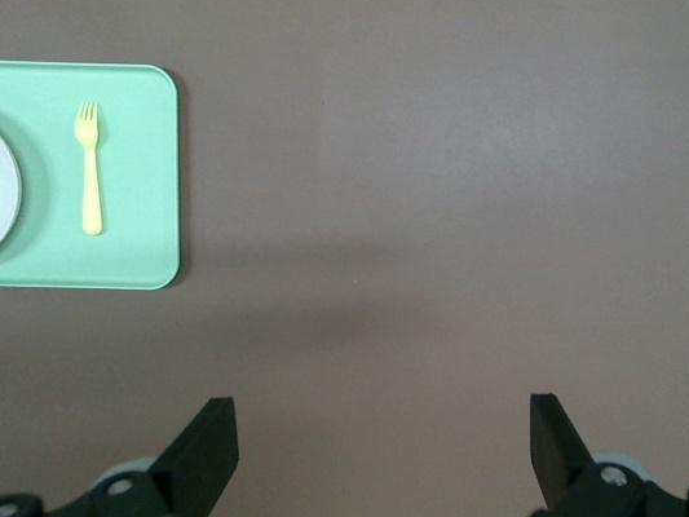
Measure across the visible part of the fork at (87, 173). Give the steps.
Physical span: about 15.8 cm
Opposite edges: (85, 101), (90, 234)
Span in pixels = sqrt((90 - 85)^2 + (234 - 101)^2) = 133 px
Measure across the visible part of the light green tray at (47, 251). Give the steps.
Physical span: about 26.4 cm
Opposite edges: (89, 65), (89, 286)
Span in pixels = 286 - 65 = 221 px
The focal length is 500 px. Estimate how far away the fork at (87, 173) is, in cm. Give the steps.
Depth = focal length * physical span / span in pixels = 500 * 15.8 / 133 = 59.4 cm
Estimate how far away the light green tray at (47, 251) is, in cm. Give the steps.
Depth = focal length * physical span / span in pixels = 500 * 26.4 / 221 = 59.7 cm
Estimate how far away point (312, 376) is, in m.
0.620
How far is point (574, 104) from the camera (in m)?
0.591
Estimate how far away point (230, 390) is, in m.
0.621
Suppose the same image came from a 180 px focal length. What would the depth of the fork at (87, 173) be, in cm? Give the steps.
Depth = focal length * physical span / span in pixels = 180 * 15.8 / 133 = 21.4 cm
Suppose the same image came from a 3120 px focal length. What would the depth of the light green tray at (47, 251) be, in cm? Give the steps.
Depth = focal length * physical span / span in pixels = 3120 * 26.4 / 221 = 372.7 cm
